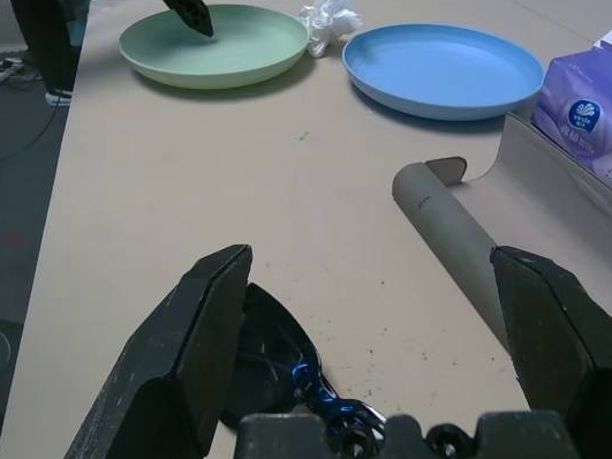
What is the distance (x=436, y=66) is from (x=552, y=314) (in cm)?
41.1

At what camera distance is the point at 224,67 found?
1.474 ft

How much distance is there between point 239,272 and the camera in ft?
0.38

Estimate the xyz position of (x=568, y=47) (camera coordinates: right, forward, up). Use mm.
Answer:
(310, 512, 214)

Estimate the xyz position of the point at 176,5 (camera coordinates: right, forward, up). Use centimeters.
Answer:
(-13.1, 45.8, 22.8)

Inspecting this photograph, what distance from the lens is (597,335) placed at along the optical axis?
3.08 inches

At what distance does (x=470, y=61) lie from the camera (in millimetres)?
455

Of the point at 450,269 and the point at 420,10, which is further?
the point at 420,10

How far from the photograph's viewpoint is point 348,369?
0.21 meters

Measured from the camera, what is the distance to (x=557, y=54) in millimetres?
496

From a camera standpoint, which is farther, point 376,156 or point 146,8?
point 146,8

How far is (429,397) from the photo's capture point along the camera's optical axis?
20.2 centimetres

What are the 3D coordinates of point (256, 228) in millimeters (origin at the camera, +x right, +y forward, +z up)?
(-30, 281, 1)

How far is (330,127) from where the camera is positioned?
37.0 centimetres

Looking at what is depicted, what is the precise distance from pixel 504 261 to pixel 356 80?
31.5 centimetres

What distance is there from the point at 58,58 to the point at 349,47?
1442 mm

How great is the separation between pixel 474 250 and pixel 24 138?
172.1cm

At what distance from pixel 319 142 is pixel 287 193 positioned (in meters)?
0.07

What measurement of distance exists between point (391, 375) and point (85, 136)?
0.950 feet

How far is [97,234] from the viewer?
0.27m

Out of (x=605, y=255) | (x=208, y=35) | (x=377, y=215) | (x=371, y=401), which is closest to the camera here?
(x=371, y=401)

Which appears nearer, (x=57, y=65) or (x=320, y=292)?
(x=320, y=292)

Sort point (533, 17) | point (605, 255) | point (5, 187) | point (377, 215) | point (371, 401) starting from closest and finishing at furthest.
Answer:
point (371, 401)
point (605, 255)
point (377, 215)
point (533, 17)
point (5, 187)
